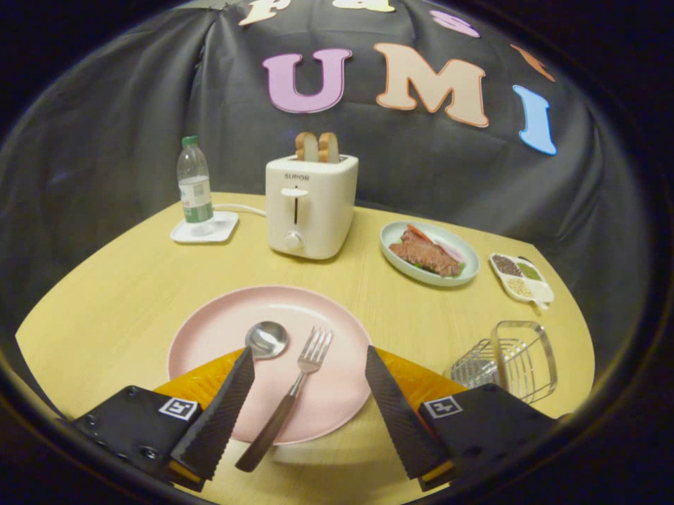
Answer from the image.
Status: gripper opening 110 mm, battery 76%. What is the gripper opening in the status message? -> The gripper opening is 110 mm.
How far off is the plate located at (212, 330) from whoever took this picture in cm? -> About 23 cm.
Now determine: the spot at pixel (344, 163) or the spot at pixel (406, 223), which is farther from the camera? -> The spot at pixel (406, 223).
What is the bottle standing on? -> A small white dish
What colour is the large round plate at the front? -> Pink
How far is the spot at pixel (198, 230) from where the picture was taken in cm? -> About 42 cm.
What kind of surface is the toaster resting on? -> It is resting on a light yellow wooden table.
